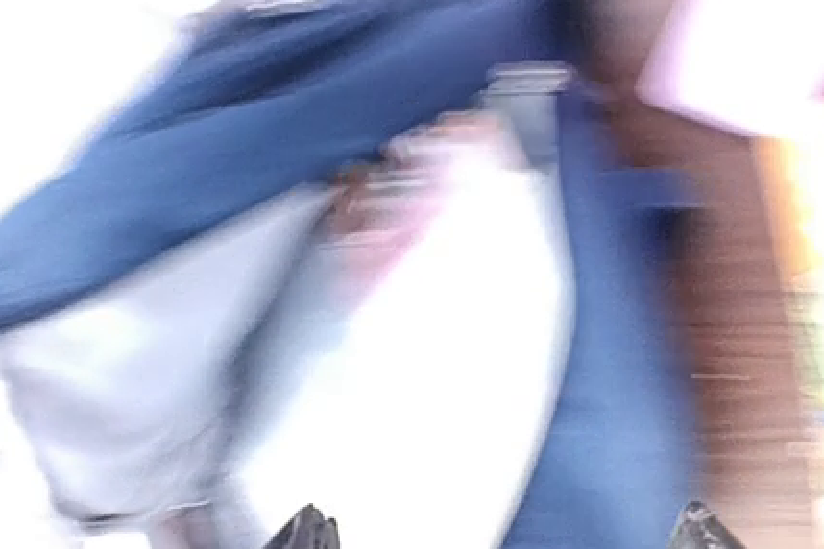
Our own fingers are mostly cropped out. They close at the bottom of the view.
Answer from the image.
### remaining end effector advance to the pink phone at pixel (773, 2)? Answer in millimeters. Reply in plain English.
The along-axis distance from the fingertips to the pink phone at pixel (773, 2) works out to 222 millimeters.

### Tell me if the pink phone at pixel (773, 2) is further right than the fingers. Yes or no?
yes

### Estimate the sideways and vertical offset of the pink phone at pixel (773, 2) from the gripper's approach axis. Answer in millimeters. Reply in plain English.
The in-plane displacement from the gripper axis to the pink phone at pixel (773, 2) amounts to 128 millimeters right and 58 millimeters up.

